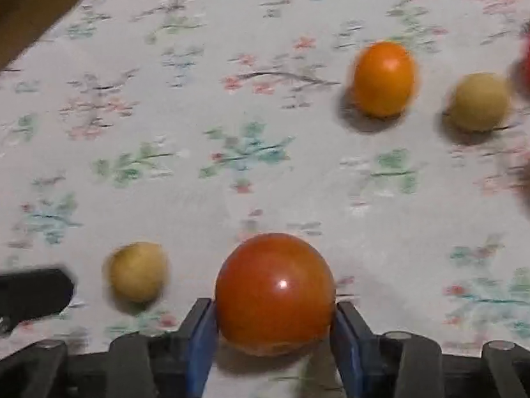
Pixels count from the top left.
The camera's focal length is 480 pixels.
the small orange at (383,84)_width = 28 mm
